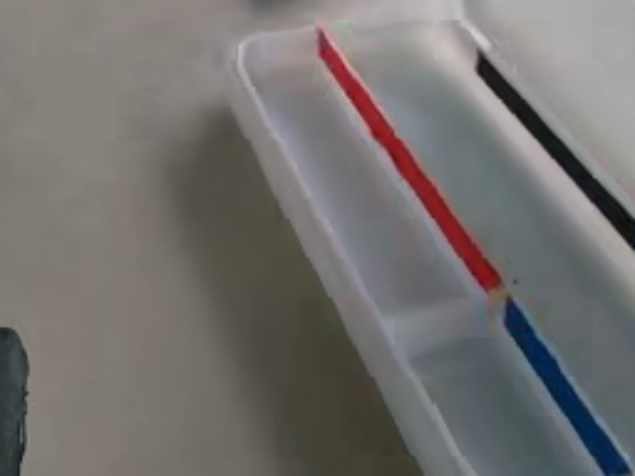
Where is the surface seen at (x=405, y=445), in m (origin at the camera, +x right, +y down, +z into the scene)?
(0.021, 0.050, 0.236)

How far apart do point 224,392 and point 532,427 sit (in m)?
0.075

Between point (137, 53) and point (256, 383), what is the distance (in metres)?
0.154

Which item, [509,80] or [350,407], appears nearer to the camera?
[350,407]

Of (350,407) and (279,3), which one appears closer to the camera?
(350,407)

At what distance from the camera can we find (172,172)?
30.5cm

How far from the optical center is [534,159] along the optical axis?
12.11 inches

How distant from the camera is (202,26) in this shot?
363 millimetres

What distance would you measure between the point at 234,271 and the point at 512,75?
0.384ft

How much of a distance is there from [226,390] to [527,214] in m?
0.105

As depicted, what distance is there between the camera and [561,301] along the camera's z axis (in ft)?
0.876

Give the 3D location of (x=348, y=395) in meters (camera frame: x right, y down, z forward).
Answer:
(0.007, 0.040, 0.246)

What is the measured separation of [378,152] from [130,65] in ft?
0.327

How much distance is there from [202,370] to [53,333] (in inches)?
1.66

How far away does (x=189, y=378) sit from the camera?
24.8 cm

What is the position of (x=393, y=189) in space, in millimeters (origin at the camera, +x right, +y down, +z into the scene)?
(22, -14, 295)

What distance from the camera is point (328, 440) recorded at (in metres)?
0.237

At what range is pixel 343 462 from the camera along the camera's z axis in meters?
0.232

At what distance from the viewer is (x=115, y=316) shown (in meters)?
0.262

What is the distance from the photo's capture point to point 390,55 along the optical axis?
345 millimetres
